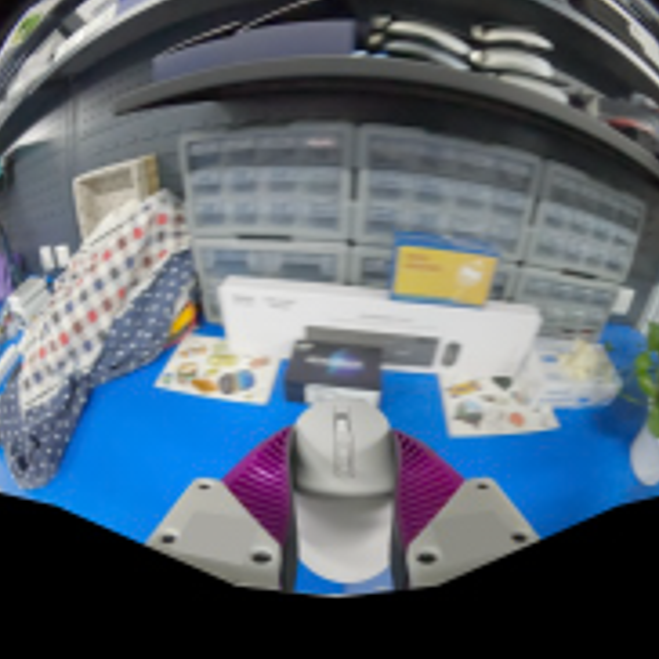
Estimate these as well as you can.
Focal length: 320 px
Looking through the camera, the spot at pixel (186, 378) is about 20 inches away.
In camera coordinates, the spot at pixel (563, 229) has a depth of 16 inches.
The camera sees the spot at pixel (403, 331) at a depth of 19 inches.
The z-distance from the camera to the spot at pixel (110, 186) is 24 inches.
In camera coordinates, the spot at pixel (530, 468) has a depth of 14 inches.
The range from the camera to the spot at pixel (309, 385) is 18 inches.
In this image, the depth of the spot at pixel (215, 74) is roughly 9 inches.
